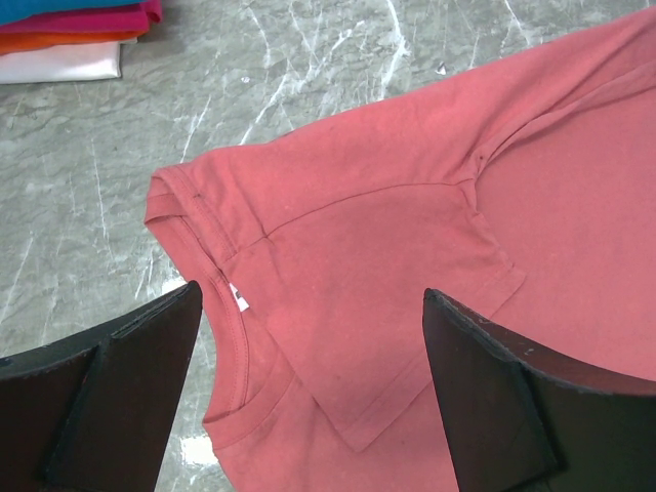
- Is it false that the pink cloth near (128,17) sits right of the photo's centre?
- yes
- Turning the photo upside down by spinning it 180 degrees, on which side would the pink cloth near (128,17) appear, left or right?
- right
